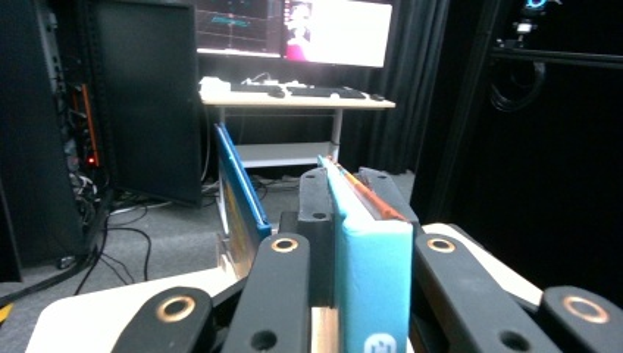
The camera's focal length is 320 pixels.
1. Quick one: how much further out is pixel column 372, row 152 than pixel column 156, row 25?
Approximately 1.13 m
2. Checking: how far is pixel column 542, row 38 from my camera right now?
Approximately 1.25 m
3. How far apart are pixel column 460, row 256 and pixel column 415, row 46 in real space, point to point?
Approximately 2.66 m
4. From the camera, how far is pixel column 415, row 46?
Approximately 2.41 m
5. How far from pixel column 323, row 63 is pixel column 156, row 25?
Approximately 0.90 m
